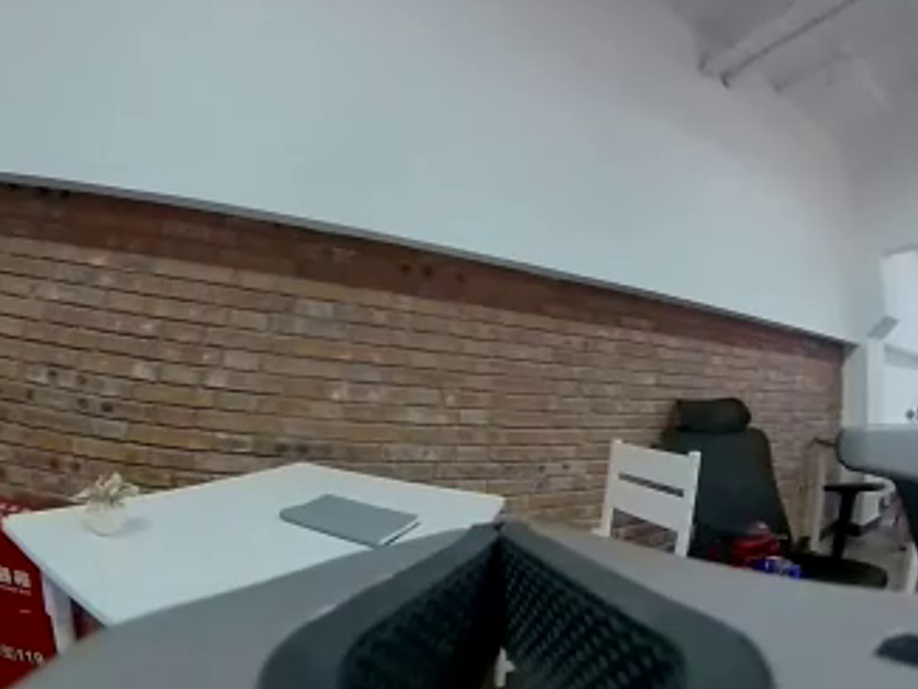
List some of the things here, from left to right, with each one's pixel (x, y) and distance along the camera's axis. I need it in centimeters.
gray laptop: [368, 526]; 70.7 cm
white chair: [653, 487]; 136.0 cm
black office chair: [738, 492]; 140.8 cm

